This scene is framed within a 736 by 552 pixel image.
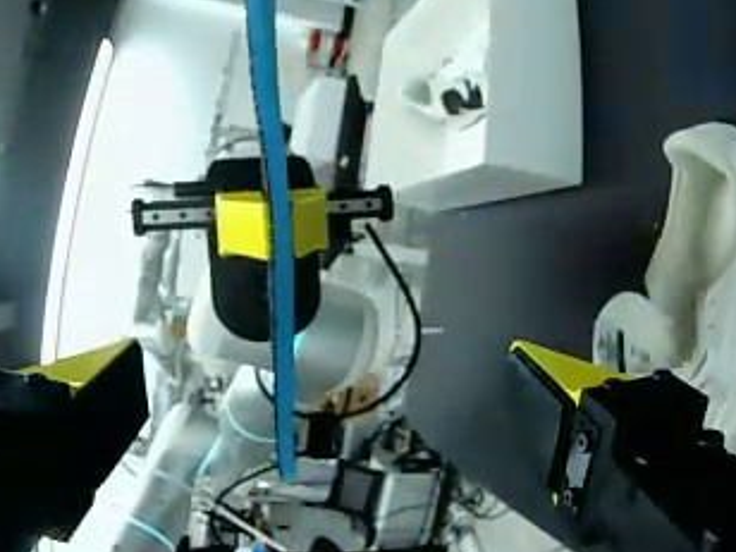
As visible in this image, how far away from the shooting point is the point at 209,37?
14.174 feet

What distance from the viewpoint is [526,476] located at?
0.567m

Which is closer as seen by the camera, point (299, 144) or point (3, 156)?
point (299, 144)

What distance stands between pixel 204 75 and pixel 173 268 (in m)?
2.711

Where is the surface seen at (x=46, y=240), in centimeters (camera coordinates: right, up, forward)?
(-299.5, 21.0, 407.4)

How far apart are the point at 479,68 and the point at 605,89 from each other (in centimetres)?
20.5

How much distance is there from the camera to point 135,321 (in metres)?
1.512

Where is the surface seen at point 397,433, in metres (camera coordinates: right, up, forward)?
(0.150, -0.766, 2.366)

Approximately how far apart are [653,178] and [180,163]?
14.652 ft

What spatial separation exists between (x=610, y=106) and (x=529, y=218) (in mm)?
187

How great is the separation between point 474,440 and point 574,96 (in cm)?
47.6

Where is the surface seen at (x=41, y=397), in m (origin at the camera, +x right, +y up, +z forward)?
(-0.054, -0.024, 0.072)

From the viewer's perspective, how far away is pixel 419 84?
79.3cm

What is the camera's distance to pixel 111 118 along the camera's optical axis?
4.176m

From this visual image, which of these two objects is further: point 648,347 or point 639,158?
point 639,158

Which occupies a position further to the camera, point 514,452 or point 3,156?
point 3,156

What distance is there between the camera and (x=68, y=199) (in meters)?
4.093

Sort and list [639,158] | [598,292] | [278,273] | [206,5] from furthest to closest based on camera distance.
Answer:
[206,5], [598,292], [639,158], [278,273]

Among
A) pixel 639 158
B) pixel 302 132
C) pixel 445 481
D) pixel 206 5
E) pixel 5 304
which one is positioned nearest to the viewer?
pixel 639 158

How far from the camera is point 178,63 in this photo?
4.274 meters

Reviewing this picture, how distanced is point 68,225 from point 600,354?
4838 millimetres

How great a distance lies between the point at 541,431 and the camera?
9.6cm

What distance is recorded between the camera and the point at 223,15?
433.8 cm
